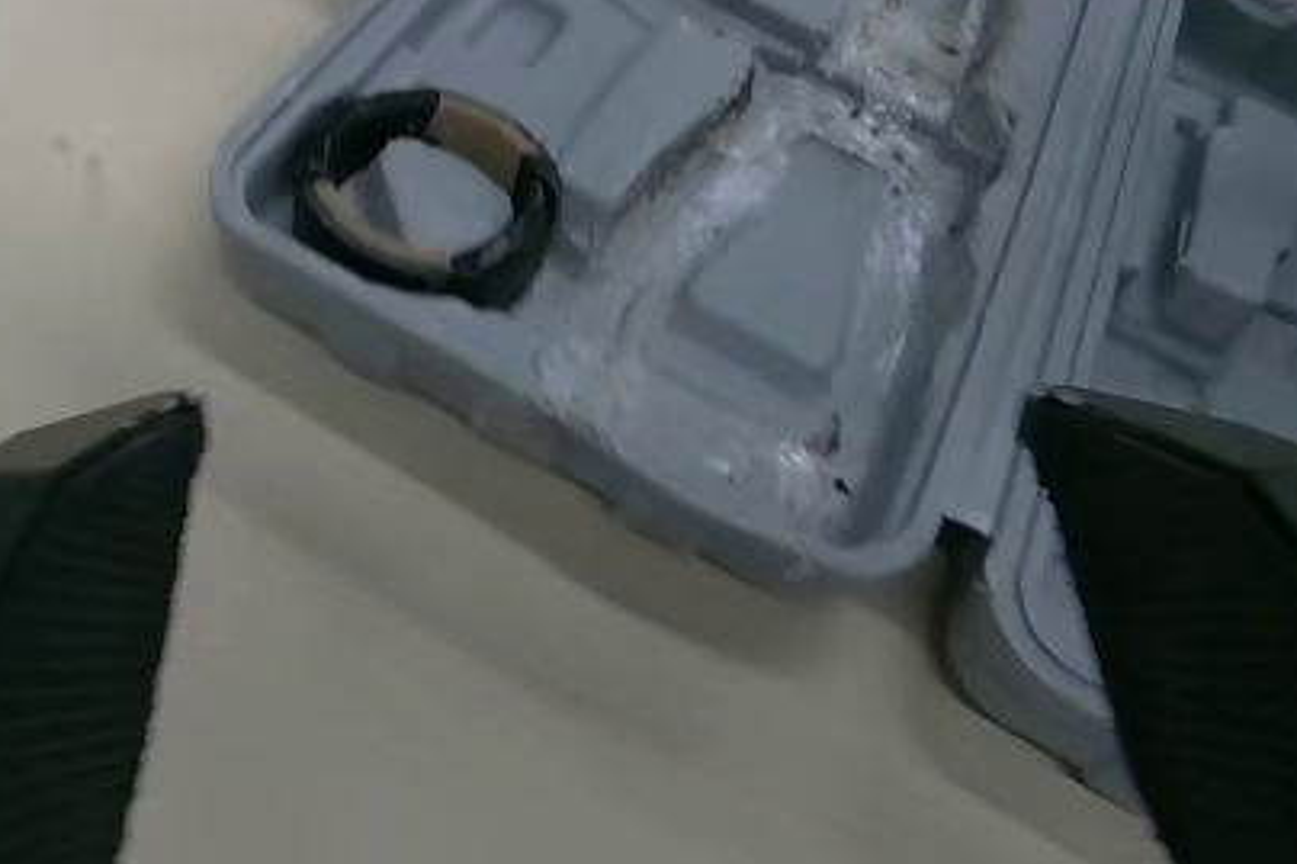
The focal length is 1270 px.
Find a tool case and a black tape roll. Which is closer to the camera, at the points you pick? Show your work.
Tool case: at (913, 162), depth ≈ 24.1 cm
Black tape roll: at (348, 133), depth ≈ 20.5 cm
Compare the depths: 20.5 < 24.1
Answer: black tape roll
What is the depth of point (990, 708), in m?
0.178
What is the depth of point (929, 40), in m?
0.264
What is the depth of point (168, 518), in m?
0.095
